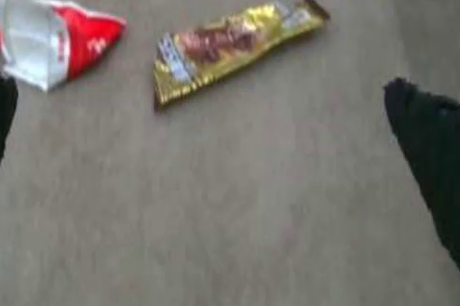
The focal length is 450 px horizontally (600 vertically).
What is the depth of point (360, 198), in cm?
40.6
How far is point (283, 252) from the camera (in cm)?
39.0
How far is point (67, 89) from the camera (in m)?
0.514
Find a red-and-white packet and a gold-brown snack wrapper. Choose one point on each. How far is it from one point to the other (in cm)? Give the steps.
Red-and-white packet: pixel (48, 39), depth ~ 50.4 cm
Gold-brown snack wrapper: pixel (197, 58), depth ~ 49.6 cm
Gap in the image plane ~ 16.6 cm
Depth gap = 50.4 - 49.6 = 0.8 cm
Straight-line distance = sqrt(gap in the image plane**2 + depth gap**2) = sqrt(16.6**2 + 0.8**2) = 16.6 cm
